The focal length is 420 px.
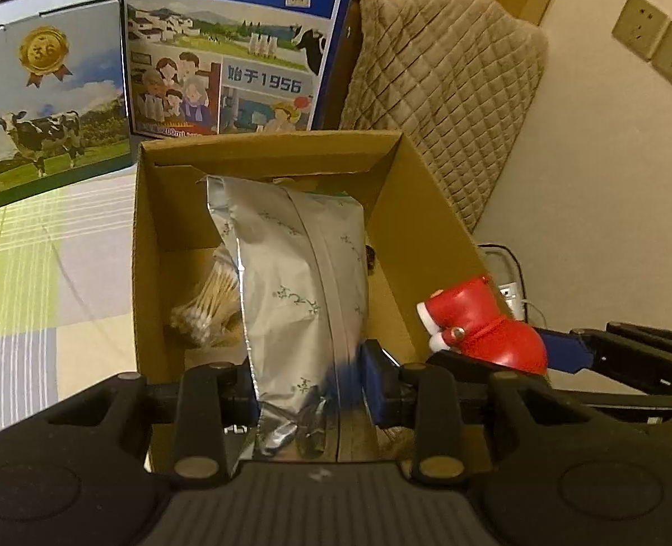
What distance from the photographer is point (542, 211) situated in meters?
0.734

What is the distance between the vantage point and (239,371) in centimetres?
11.2

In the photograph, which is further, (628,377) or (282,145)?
(282,145)

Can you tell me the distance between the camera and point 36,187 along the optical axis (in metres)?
0.353

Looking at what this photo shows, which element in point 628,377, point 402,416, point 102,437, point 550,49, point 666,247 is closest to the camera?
point 102,437

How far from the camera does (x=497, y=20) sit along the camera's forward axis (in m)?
0.511

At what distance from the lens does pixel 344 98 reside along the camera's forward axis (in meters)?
0.510

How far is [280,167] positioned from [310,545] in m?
0.296

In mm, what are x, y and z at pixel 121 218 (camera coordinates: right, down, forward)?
(-212, -52, 373)

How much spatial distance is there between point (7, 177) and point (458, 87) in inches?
24.19

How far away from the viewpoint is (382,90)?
52.5 cm

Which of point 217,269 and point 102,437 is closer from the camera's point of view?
point 102,437

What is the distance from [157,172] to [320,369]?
226 mm

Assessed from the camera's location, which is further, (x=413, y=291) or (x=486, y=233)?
(x=486, y=233)

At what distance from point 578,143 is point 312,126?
50.0cm

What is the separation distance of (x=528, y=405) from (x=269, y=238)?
0.292 feet

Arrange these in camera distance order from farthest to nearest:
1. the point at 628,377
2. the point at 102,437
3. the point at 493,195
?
1. the point at 493,195
2. the point at 628,377
3. the point at 102,437

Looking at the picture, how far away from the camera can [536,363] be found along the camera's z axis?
6.58 inches

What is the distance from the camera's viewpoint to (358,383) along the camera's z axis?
136 mm

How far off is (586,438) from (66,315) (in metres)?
0.367

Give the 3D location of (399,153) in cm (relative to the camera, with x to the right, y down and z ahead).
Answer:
(5.4, -10.0, 33.8)

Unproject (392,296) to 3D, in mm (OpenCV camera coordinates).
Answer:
(53, 22, 391)

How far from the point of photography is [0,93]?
0.252 meters
